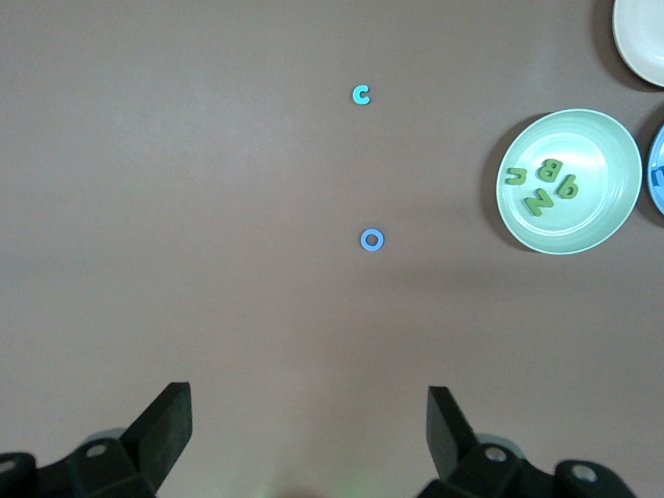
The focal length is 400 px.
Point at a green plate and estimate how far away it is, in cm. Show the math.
Position in the image: (568, 186)
Opposite edges: (497, 181), (640, 181)
Size in the image = 640 - 497 = 143 px
Physical size ≈ 19.4 cm
Distance = focal length · physical size / size in the image = 400 · 19.4 / 143 = 54.3 cm
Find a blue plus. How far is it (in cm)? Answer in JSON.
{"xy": [360, 98], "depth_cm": 54.8}
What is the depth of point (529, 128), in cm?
53.3
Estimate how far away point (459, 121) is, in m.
0.559
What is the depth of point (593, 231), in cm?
57.2
